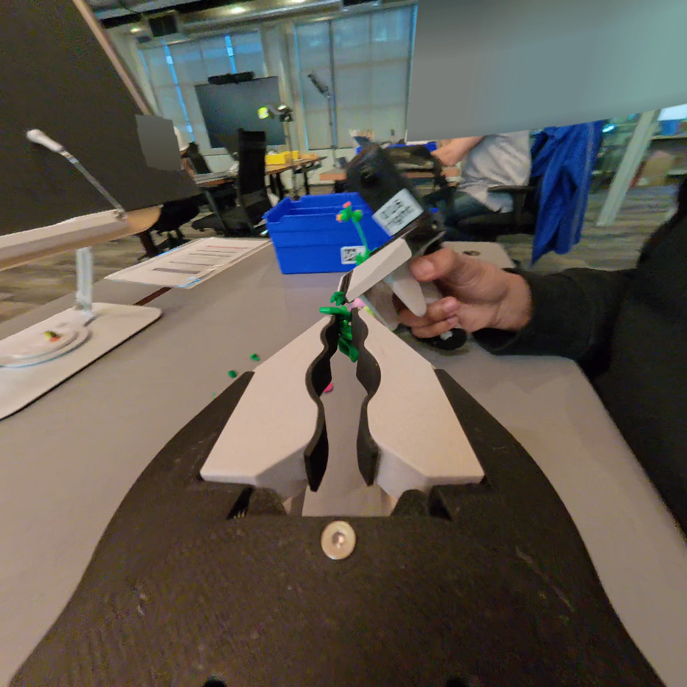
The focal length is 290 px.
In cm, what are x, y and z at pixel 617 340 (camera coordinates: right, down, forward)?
(23.9, -0.3, 25.1)

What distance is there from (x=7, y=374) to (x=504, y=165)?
2.04m

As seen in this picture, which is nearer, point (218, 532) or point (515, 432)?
point (218, 532)

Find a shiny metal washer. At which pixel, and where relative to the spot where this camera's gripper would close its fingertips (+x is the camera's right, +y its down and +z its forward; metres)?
[338,540], offset (-0.001, 0.050, -0.100)

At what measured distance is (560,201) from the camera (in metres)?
1.59

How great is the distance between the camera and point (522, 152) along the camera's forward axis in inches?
60.93

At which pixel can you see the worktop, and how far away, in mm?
(130,427), 253 mm

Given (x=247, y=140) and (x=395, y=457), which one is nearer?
(x=395, y=457)

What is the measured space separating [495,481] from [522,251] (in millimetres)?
3121

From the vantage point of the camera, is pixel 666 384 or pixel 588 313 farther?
pixel 588 313

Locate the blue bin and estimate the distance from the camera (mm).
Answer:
(308, 241), 490 mm

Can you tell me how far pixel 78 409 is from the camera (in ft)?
0.90

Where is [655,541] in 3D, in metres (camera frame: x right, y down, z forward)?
(0.179, 0.113, 0.165)

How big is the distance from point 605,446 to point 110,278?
0.76 metres

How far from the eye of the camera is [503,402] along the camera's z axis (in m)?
0.26

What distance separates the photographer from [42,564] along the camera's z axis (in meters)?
0.17

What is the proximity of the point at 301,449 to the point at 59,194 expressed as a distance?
15.46 inches

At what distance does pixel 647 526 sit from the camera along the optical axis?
0.562 feet

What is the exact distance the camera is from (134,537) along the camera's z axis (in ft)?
0.18

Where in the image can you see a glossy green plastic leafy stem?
(345,340)

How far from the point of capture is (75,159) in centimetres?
30.2

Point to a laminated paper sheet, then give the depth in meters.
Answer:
(189, 260), 0.623 meters
